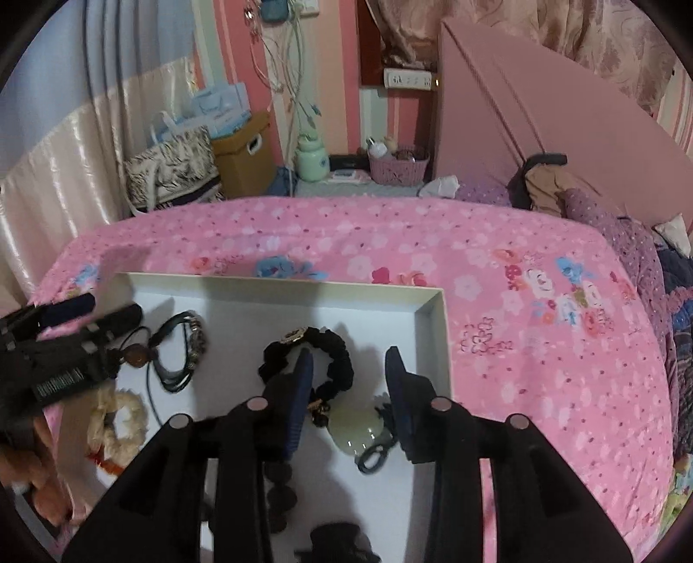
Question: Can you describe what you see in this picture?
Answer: A white open box holding bracelets and a pale green pendant sits on a pink patterned cloth, with black gripper fingers over it and bags, a brown box and a pink basket behind.

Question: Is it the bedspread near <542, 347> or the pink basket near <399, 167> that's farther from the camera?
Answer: The pink basket.

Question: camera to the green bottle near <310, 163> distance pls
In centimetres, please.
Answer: ~80.2 cm.

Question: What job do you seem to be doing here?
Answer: I seem to be picking up or sorting jewellery in a white box.

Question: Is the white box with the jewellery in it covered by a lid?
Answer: No, it's open.

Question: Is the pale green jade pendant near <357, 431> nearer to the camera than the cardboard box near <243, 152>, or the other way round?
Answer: The pale green jade pendant.

